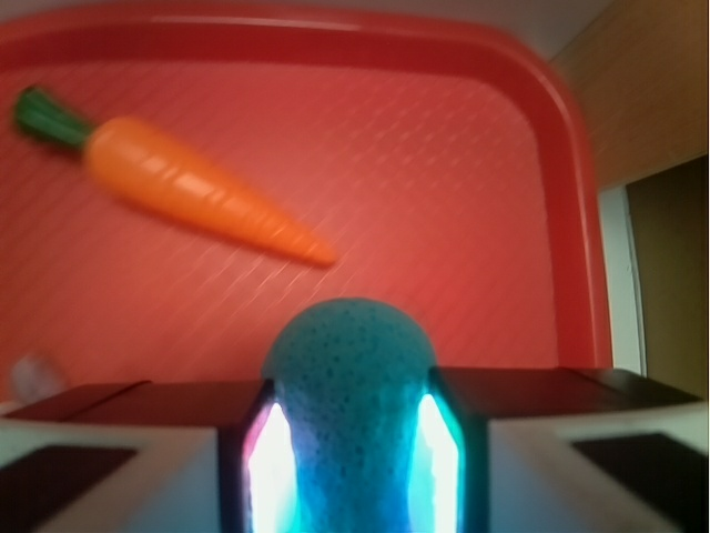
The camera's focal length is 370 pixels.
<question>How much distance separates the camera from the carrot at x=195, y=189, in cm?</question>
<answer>13.6 centimeters or so.</answer>
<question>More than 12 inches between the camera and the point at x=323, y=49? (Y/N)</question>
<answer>N</answer>
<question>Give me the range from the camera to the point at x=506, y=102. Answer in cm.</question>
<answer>Estimated at 18.2 centimeters.</answer>
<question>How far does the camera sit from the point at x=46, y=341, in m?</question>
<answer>0.137 meters.</answer>
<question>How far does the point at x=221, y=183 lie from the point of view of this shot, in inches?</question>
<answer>Approximately 5.5 inches.</answer>
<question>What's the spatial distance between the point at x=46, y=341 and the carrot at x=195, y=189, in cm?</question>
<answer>Close to 8.6 centimeters.</answer>
